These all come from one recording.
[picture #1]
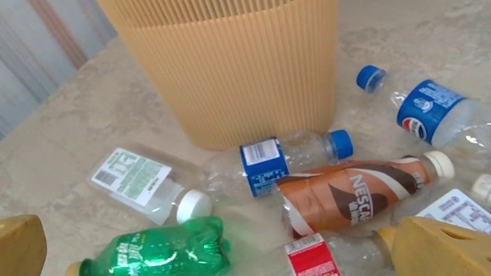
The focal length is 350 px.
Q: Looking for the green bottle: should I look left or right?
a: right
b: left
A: b: left
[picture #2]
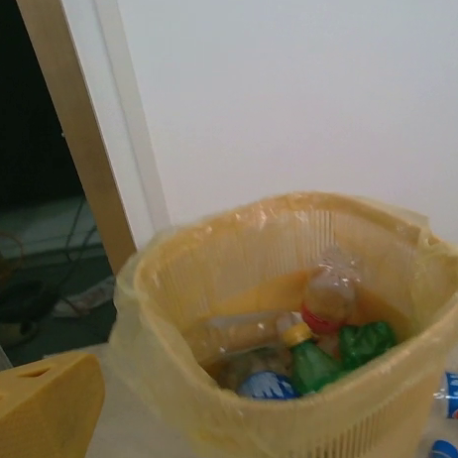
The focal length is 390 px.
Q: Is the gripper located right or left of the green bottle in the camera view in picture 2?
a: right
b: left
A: b: left
